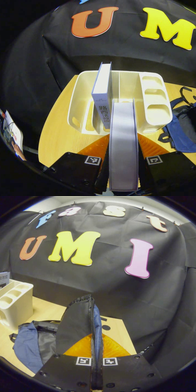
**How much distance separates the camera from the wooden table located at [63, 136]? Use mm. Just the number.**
352

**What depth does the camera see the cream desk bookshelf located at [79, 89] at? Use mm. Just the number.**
346

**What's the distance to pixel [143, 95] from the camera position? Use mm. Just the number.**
257

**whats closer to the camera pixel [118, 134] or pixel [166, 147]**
pixel [118, 134]

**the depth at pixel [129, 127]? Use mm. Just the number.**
114

